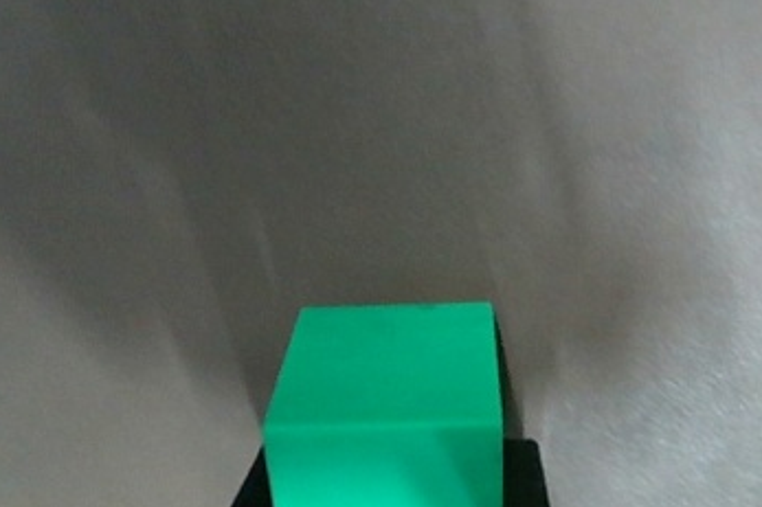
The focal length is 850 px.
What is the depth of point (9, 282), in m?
0.167
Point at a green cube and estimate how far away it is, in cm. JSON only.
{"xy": [385, 424], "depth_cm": 12.5}
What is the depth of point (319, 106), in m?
0.155
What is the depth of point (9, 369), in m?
0.171
